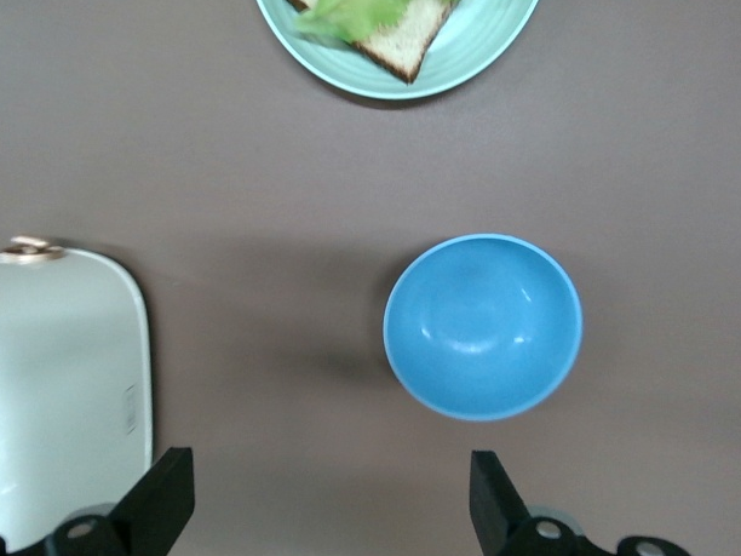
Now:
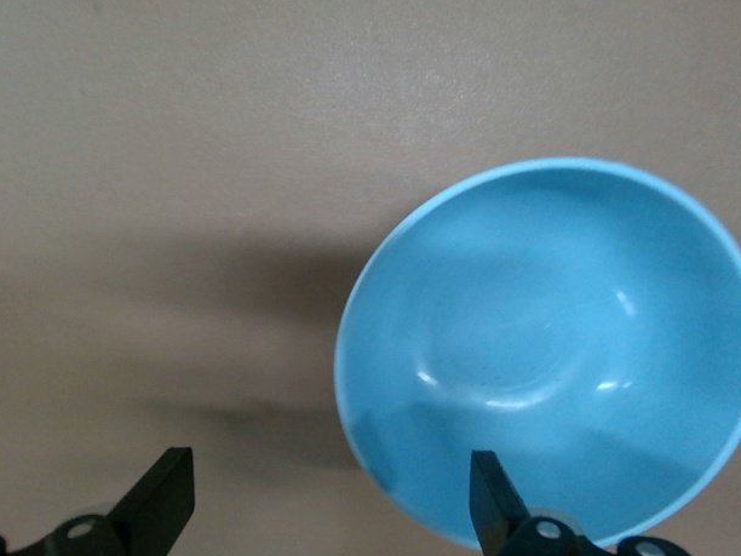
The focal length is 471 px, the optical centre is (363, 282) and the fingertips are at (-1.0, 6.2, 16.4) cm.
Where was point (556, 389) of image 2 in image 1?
[495, 341]
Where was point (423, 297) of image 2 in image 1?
[425, 294]
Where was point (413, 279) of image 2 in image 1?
[420, 285]
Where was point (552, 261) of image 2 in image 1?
[491, 276]
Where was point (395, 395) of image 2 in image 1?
[411, 344]
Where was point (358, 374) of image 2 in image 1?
[393, 331]
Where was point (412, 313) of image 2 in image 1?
[419, 303]
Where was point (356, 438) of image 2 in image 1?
[394, 362]
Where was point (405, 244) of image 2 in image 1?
[416, 269]
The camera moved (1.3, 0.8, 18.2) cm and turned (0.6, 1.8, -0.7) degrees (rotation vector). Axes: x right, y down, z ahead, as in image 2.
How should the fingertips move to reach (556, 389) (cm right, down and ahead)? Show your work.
In image 1: (495, 341)
Lens distortion: small
Without the rotation = (495, 341) rotated by (-0.6, -1.8, 0.7) degrees = (479, 347)
Parallax in x = 479 - 556 = -77 px
Pixels from centre = 479 - 363 = 116 px
Depth = (focal length * move right - pixels from centre * move ahead) / parallax = (471 * 1.3 - 116 * 18.2) / (-77) = (612.3 - 2111.2) / (-77) = -1498.9 / (-77) = 19.5 cm
Right of the camera = (x - centre x) * depth / focal length = (556 - 363) * 19.5 / 471 = 8.0 cm
Down from the camera = (y - centre y) * depth / focal length = (389 - 282) * 19.5 / 471 = 4.4 cm
Offset = (right, down, depth) - fingertips = (8.0, 4.4, 19.5) - (-1.0, 6.2, 16.4) = (9.0, -1.8, 3.1) cm
Would closing now pinch that exact spot? no
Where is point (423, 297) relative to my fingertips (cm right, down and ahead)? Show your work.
In image 1: (425, 294)
Lens distortion: small
Without the rotation = (425, 294) rotated by (-0.6, -1.8, 0.7) degrees = (410, 300)
Parallax in x = 410 - 423 = -13 px
Pixels from centre = 410 - 363 = 47 px
Depth = (focal length * move right - pixels from centre * move ahead) / parallax = (471 * 1.3 - 47 * 18.2) / (-13) = (612.3 - 855.4) / (-13) = -243.1 / (-13) = 18.7 cm
Right of the camera = (x - centre x) * depth / focal length = (423 - 363) * 18.7 / 471 = 2.4 cm
Down from the camera = (y - centre y) * depth / focal length = (297 - 282) * 18.7 / 471 = 0.6 cm
Offset = (right, down, depth) - fingertips = (2.4, 0.6, 18.7) - (-1.0, 6.2, 16.4) = (3.4, -5.6, 2.3) cm
Would closing now pinch that exact spot? no
